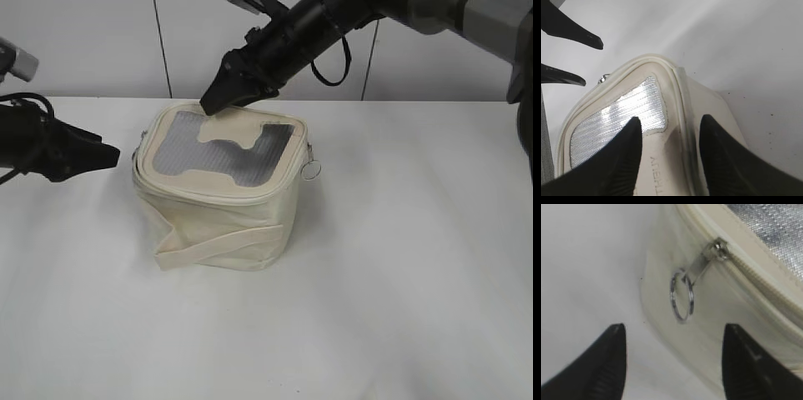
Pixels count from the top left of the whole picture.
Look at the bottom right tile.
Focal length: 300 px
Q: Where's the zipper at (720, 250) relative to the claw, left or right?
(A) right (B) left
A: A
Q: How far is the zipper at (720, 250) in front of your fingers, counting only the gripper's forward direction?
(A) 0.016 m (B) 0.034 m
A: B
